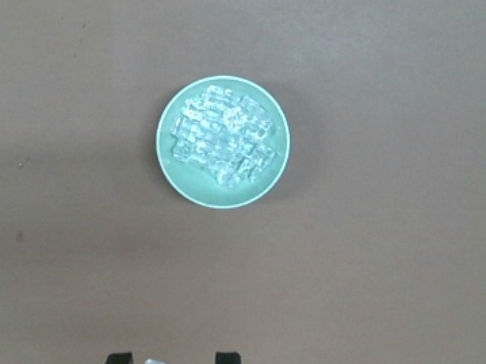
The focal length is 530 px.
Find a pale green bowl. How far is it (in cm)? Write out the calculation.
Position in the image: (191, 182)
Edge pixels: (156, 142), (289, 142)
Size in the image = 289 − 156 = 133 px
Physical size ≈ 13.6 cm
Depth = focal length × physical size ÷ size in the image = 530 × 13.6 ÷ 133 = 54.2 cm
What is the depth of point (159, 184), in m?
0.592
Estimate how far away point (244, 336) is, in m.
0.629
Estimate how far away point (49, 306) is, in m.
0.627
